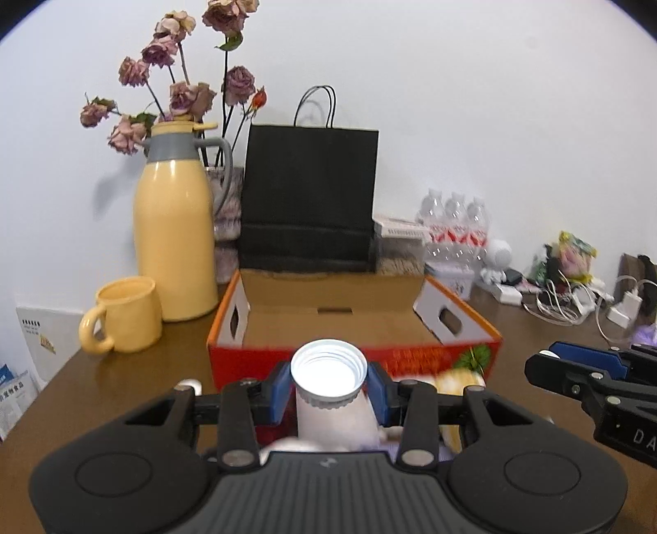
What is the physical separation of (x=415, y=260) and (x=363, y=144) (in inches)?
10.06

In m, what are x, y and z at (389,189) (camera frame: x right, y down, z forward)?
(0.138, -0.247, 0.664)

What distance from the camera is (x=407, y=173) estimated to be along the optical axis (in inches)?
25.64

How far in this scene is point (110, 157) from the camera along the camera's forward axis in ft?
1.865

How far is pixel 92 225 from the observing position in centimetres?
62.6

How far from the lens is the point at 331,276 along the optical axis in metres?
0.496

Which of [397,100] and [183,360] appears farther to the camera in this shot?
[397,100]

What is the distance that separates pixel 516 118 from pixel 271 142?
64.4 centimetres

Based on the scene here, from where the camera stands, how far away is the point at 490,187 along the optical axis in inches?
26.39

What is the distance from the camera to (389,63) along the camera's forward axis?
54.6 cm

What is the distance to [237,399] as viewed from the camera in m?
0.090

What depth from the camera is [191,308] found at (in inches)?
17.70

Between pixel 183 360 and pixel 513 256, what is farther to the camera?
pixel 513 256

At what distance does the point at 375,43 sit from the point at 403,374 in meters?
0.707

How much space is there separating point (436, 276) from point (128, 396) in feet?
1.904

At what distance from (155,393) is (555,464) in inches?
13.91

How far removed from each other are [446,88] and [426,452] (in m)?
0.789

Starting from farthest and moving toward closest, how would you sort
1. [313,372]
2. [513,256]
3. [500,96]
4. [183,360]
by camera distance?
[513,256] → [500,96] → [183,360] → [313,372]

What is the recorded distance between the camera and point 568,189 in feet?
2.218

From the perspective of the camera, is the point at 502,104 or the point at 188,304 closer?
the point at 188,304

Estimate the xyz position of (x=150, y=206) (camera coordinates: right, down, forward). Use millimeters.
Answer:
(-261, -133, 377)

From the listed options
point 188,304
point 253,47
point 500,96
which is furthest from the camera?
point 500,96

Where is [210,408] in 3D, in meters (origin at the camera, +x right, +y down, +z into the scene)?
(-0.041, 0.038, 0.094)
